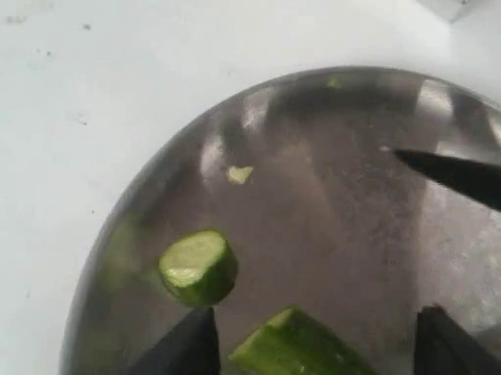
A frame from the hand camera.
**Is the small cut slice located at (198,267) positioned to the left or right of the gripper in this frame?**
left

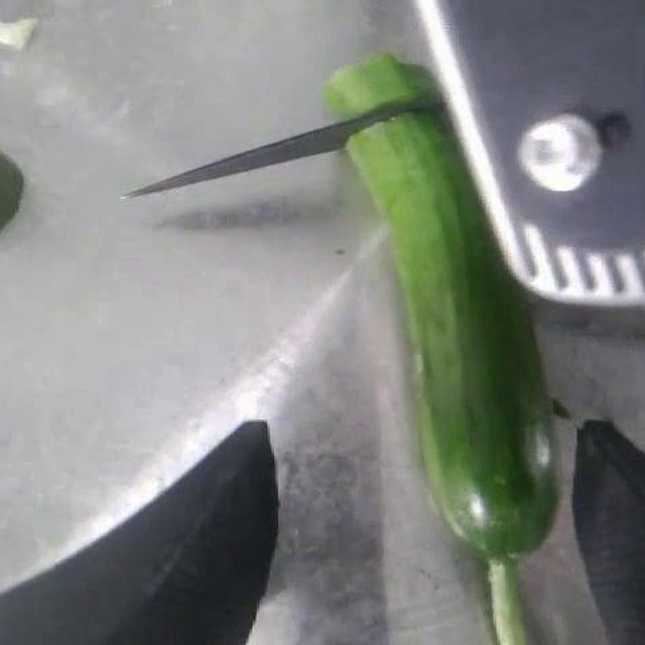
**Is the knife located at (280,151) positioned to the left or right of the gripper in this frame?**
left

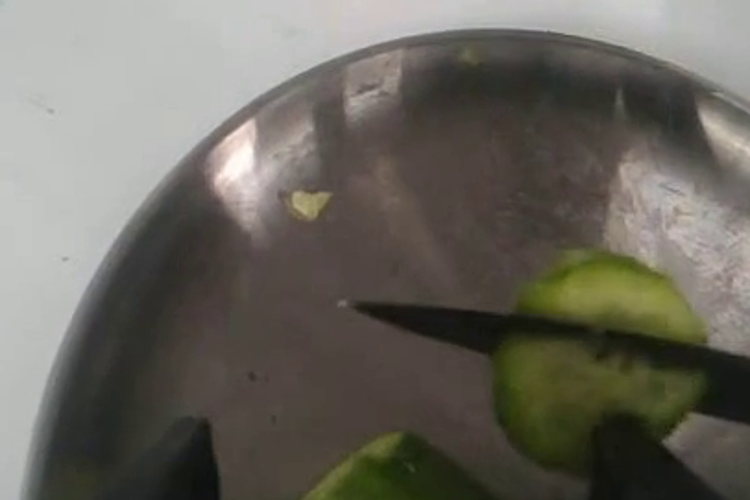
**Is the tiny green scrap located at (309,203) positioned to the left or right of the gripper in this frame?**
left

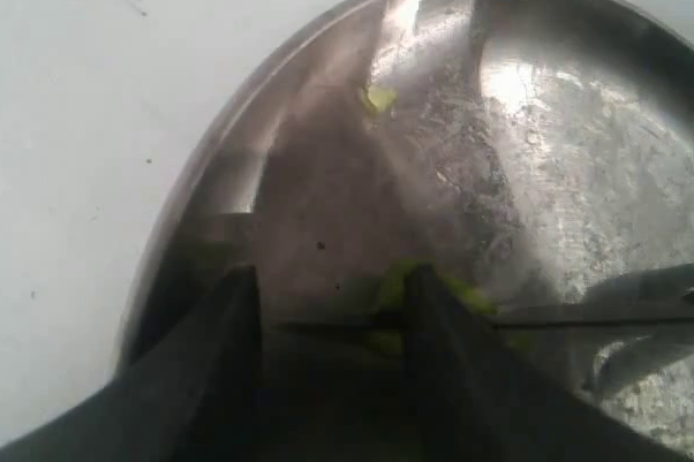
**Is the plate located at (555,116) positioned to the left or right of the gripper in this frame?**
right

